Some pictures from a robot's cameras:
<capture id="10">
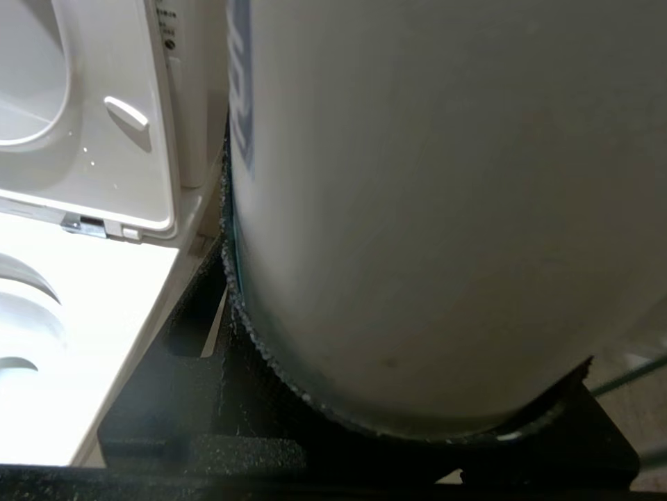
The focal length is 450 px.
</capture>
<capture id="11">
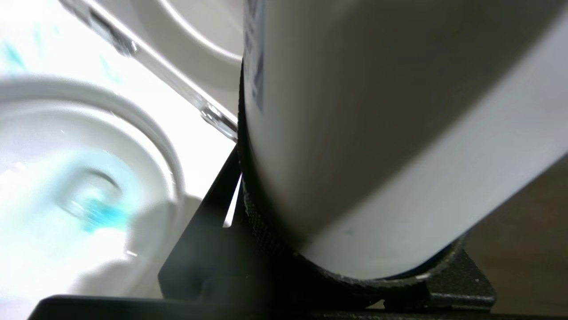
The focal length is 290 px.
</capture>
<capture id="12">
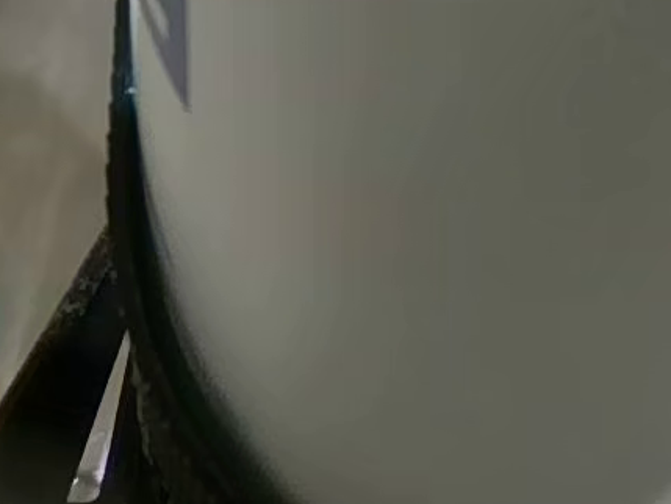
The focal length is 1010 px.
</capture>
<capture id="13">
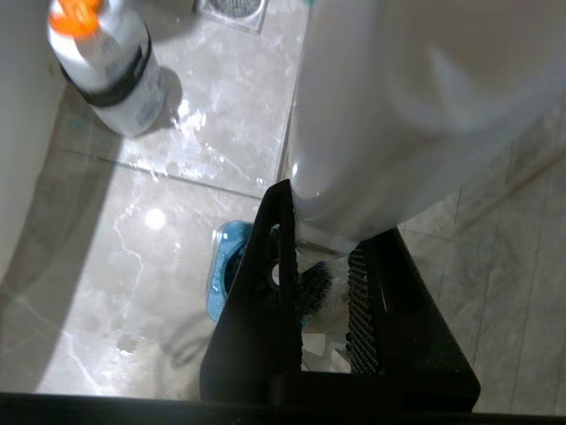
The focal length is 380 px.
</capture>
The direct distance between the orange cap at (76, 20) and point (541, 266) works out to 72.9 cm.
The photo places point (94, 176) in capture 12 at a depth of 35.4 cm.
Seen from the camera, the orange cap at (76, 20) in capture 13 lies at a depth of 26.5 cm.
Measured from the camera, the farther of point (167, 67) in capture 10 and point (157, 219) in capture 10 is point (157, 219) in capture 10.
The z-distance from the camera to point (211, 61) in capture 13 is 55.8 cm.
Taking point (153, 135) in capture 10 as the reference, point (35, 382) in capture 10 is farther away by 16.3 cm.
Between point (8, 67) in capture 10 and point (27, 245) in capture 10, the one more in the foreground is point (8, 67) in capture 10.
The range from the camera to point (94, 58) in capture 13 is 29.7 cm.
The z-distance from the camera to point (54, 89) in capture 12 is 35.7 cm.
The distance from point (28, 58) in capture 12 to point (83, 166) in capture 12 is 4.5 cm.
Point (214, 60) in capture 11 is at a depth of 33.6 cm.
